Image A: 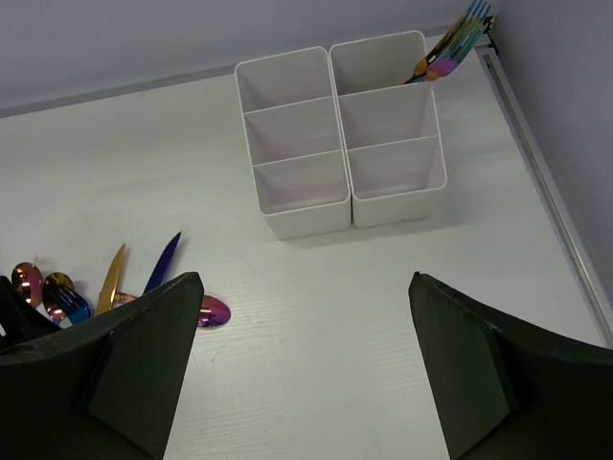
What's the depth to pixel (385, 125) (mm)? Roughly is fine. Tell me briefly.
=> 419 mm.
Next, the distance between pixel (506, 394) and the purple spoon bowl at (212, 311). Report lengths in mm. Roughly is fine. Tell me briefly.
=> Somewhere around 368 mm.
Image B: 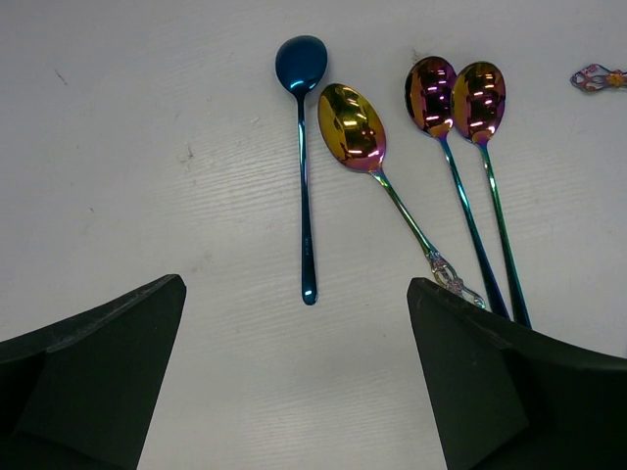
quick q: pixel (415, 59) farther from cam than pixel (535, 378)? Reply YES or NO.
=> YES.
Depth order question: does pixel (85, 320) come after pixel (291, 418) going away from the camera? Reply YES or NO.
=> NO.
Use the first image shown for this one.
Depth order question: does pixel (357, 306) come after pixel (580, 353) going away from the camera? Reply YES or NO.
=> YES.
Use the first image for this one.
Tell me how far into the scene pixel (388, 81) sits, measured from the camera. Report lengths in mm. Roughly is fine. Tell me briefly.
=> Roughly 418 mm from the viewpoint.
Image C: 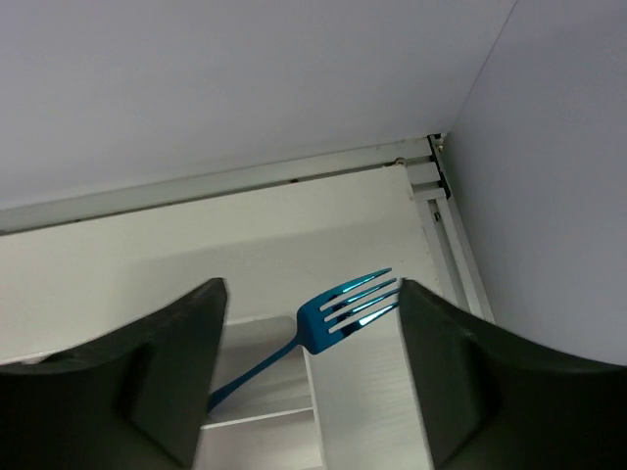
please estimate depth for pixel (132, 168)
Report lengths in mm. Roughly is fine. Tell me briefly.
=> I'd say 359 mm.
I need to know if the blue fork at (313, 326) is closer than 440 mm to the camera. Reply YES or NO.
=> YES.
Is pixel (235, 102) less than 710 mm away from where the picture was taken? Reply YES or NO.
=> YES.
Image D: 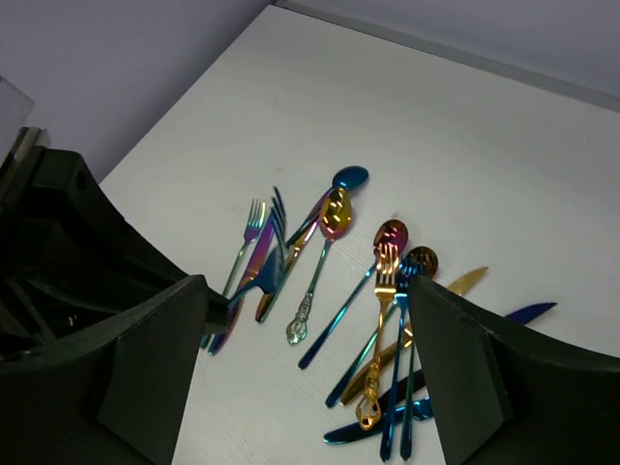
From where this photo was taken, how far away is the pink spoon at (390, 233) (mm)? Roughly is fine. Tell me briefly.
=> 465 mm from the camera.
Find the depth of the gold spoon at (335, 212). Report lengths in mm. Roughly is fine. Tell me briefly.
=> I'd estimate 500 mm.
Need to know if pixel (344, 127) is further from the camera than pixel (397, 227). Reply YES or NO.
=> YES.
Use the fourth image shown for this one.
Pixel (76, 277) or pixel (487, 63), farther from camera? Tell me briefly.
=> pixel (487, 63)
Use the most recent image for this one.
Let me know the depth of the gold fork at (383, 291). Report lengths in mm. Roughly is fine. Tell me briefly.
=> About 461 mm.
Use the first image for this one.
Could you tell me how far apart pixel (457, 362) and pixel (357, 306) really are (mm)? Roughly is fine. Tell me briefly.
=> My estimate is 305 mm.
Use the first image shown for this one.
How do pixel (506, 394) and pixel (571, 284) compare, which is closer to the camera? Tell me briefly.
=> Pixel (506, 394) is nearer the lens.
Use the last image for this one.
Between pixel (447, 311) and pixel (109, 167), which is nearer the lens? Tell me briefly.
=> That would be pixel (447, 311).
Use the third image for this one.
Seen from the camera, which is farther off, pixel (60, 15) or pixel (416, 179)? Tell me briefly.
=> Pixel (416, 179), I'd say.
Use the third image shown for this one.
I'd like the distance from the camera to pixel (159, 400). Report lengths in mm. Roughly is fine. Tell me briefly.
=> Pixel (159, 400) sits about 85 mm away.
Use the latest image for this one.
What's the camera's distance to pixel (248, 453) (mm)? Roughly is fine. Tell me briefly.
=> Roughly 433 mm from the viewpoint.
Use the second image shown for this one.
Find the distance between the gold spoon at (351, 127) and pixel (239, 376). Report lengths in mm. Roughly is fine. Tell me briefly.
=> Approximately 206 mm.
